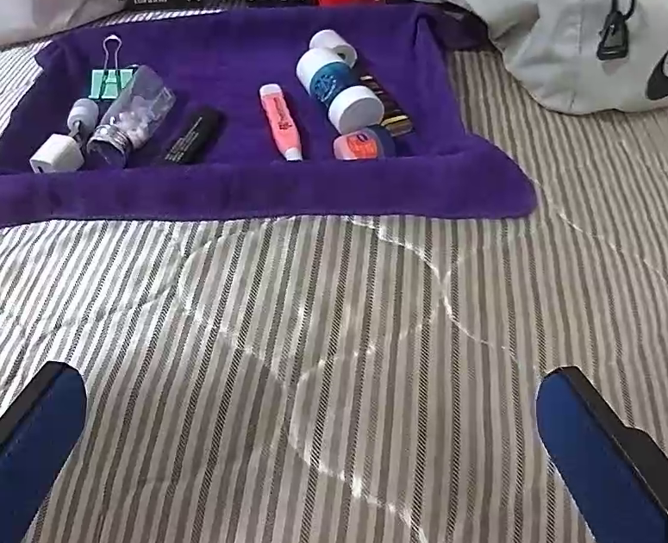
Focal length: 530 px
1. Which is further into the scene, the spot at pixel <33, 271> or the spot at pixel <633, 507>?
[A] the spot at pixel <633, 507>
[B] the spot at pixel <33, 271>
B
2. i need the depth for the spot at pixel <527, 420>
[A] 24.5 centimeters
[B] 14.8 centimeters
A
3. How far away from the viewer does the spot at pixel <206, 111> sit?
[A] 68.0 centimeters
[B] 37.0 centimeters
B
4. Need depth of the spot at pixel <334, 531> from the camera.
[A] 14.5 centimeters
[B] 21.7 centimeters
[C] 48.6 centimeters
[D] 32.5 centimeters
B
5. What is the distance between the camera and the spot at pixel <602, 5>?
[A] 21.0 centimeters
[B] 30.6 centimeters
[C] 44.5 centimeters
B
6. Let me check the distance from the spot at pixel <335, 215> to the spot at pixel <206, 111>.
[A] 20.7 centimeters
[B] 13.3 centimeters
[C] 8.6 centimeters
[D] 5.6 centimeters
B
7. Where along the depth axis is the spot at pixel <335, 215>, counting from the camera?
[A] 32.6 centimeters
[B] 15.1 centimeters
[C] 70.3 centimeters
[D] 151.9 centimeters
A
